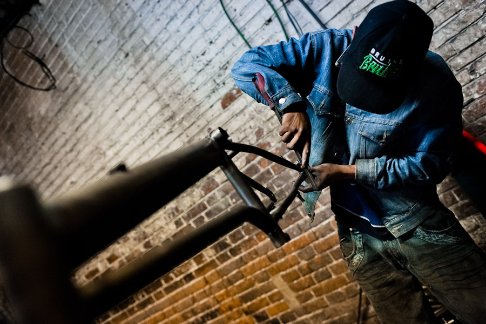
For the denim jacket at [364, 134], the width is 54 centimetres.
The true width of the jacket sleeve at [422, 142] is 14 centimetres.
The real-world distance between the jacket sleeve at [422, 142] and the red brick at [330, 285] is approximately 84 centimetres.
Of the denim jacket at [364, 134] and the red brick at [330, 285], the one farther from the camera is the red brick.
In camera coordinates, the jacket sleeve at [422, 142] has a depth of 89 centimetres.
